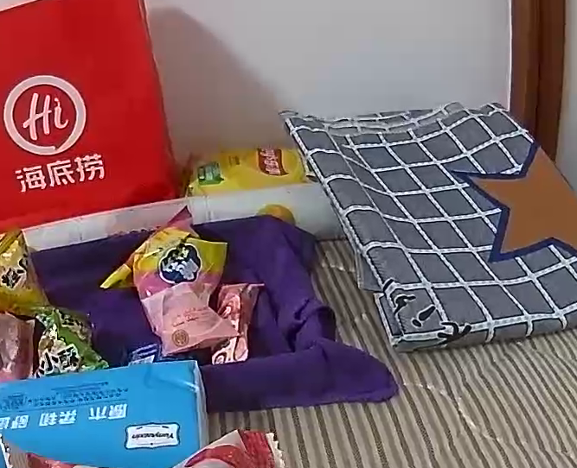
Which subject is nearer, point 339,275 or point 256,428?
point 256,428

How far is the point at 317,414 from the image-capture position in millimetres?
332

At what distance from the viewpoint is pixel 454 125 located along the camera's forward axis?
0.586 meters

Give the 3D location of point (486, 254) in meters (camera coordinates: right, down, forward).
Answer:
(0.175, 0.010, 0.453)

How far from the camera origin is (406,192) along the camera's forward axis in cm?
51.2

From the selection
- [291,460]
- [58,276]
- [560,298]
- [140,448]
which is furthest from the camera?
[58,276]

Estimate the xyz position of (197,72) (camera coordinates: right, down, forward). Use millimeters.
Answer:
(-99, -196, 609)

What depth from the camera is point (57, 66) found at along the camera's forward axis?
46.1 cm

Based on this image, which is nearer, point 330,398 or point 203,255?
point 330,398

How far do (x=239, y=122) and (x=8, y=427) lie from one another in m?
0.475

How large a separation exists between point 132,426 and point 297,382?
0.388 ft

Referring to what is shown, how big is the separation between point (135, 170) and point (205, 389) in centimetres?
27.8

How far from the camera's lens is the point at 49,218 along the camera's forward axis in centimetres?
53.0

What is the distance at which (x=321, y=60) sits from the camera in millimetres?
630

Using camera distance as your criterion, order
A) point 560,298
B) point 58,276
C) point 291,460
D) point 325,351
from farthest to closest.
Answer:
point 58,276 → point 560,298 → point 325,351 → point 291,460

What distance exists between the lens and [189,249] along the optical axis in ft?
1.377

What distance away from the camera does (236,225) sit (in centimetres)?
49.8

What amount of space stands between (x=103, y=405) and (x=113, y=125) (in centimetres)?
31.8

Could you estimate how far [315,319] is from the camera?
361 millimetres

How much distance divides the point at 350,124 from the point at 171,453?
44.2cm

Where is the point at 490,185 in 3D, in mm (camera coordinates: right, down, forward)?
(208, -59, 526)

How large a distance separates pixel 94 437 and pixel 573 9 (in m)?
0.689

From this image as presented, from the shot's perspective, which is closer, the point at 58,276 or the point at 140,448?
the point at 140,448
